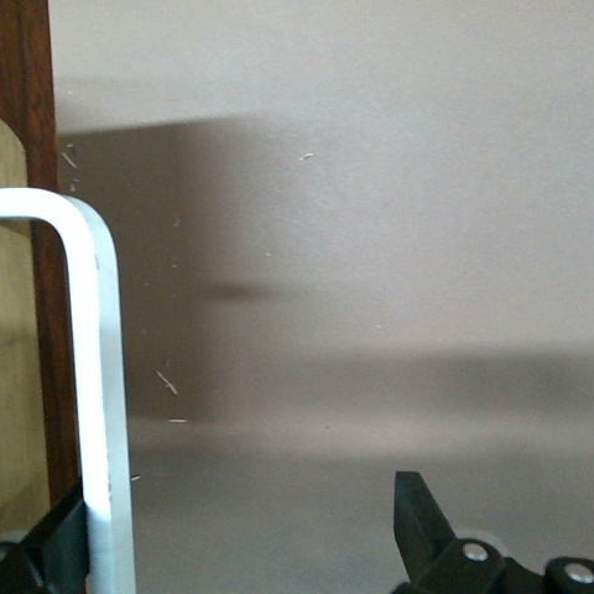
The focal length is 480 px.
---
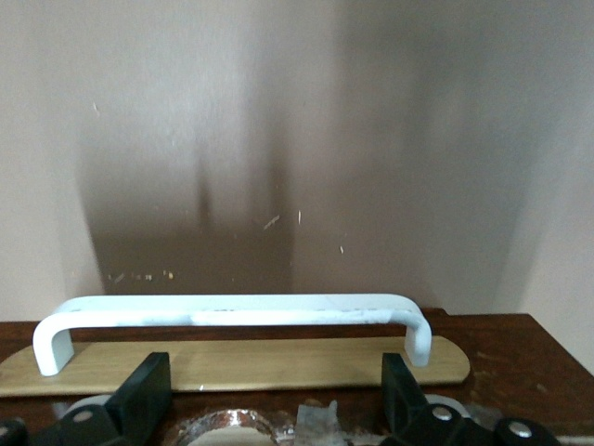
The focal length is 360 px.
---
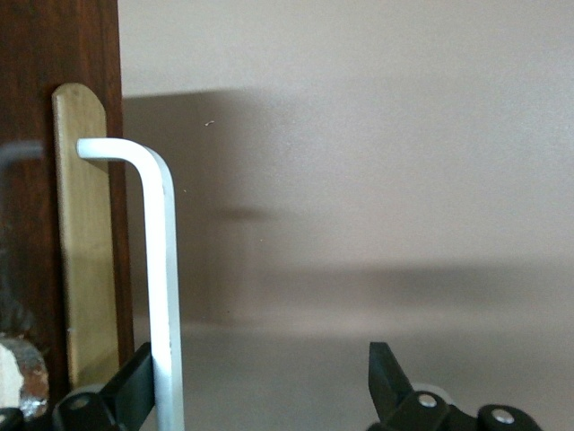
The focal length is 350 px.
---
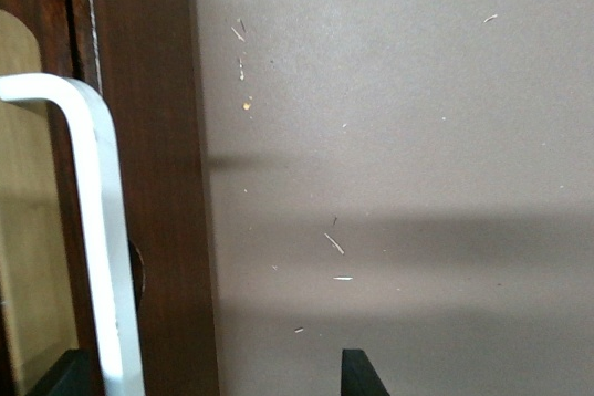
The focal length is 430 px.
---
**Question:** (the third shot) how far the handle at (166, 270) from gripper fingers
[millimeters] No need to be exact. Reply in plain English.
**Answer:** Measured from the fingertips, the handle at (166, 270) is 67 mm away.

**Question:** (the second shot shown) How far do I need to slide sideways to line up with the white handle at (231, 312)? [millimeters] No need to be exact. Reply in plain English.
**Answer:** Measured left/right from the fingertips, the white handle at (231, 312) sits 20 mm to the left.

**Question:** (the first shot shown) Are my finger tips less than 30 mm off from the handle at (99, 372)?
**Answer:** no

